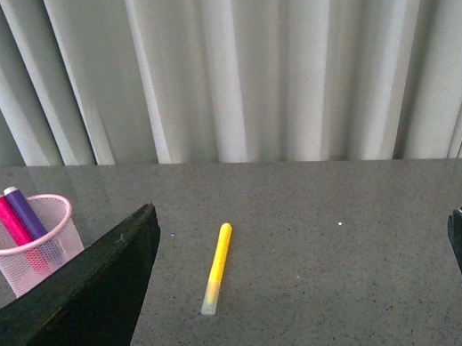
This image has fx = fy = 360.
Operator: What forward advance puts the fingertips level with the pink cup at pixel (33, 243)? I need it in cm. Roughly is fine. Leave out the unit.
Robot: 17
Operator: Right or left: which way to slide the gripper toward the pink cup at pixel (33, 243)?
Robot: left
